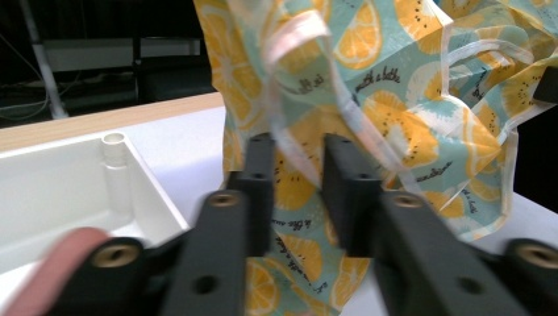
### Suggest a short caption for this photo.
Robot gripper at a fruit-print bag

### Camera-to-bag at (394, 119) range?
13.0 cm.

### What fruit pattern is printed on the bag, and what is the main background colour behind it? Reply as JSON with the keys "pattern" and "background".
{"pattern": "citrus slices", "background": "light blue"}

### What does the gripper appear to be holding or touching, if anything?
A patterned bag

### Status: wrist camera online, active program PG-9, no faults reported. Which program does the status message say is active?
PG-9

